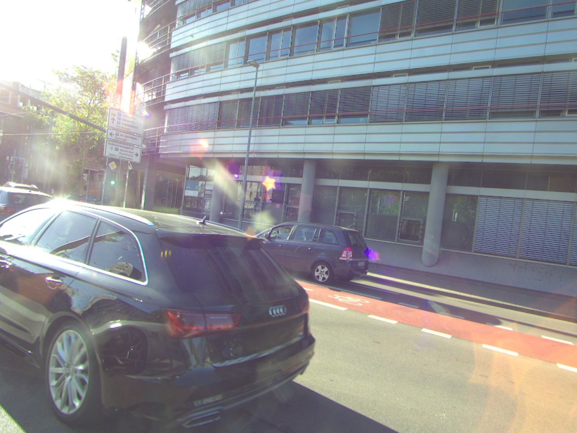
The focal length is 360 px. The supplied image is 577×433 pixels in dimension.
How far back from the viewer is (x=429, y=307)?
8.53 meters

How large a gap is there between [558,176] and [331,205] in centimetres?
904

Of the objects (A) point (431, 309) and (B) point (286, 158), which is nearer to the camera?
(A) point (431, 309)

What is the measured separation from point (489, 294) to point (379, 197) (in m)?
6.28

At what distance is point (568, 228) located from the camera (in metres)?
12.0

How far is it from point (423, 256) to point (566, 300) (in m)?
4.72

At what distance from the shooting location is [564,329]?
8.01 m

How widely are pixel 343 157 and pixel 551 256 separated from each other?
8604mm

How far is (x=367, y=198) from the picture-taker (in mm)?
15871

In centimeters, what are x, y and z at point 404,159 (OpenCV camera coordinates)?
(463, -218, 1410)

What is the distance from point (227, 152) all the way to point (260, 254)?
17246mm

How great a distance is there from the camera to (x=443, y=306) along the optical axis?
8.87 m

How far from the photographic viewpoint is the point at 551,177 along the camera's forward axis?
1248 cm

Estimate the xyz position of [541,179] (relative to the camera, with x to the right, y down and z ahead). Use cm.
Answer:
(923, -128, 1260)

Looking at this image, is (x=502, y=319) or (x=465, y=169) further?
(x=465, y=169)

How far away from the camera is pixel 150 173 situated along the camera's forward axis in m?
27.5

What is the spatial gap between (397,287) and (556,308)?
4445 millimetres

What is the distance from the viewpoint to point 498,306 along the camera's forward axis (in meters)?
9.94

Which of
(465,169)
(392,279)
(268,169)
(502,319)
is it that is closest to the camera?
(502,319)

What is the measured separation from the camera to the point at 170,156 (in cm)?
2282

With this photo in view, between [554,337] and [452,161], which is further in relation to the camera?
[452,161]

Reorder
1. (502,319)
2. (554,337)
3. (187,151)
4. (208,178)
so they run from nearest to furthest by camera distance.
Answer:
(554,337), (502,319), (187,151), (208,178)

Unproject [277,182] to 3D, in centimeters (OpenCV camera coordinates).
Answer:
(-57, -173, 1864)
